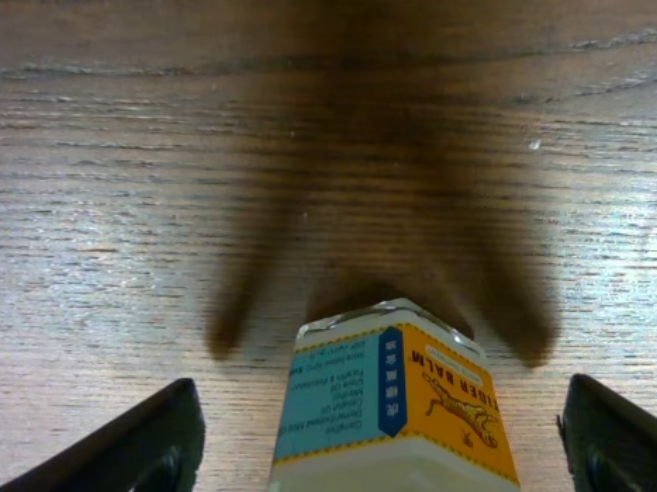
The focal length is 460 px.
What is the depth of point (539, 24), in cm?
6.4
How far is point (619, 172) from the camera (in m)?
0.077
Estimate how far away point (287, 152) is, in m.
0.074
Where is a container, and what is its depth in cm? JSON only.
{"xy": [393, 428], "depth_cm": 6.5}
